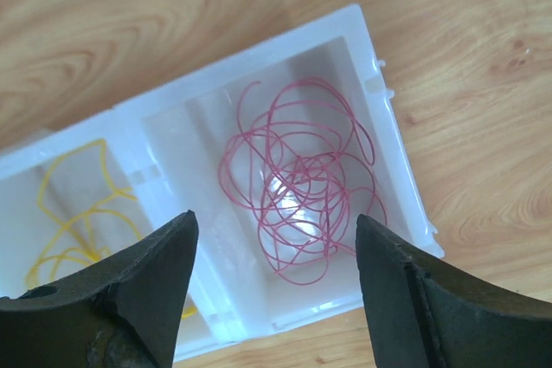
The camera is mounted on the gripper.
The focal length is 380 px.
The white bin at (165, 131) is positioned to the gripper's left.
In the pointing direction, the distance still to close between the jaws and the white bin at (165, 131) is 5cm.
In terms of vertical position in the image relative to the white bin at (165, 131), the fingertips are further down.
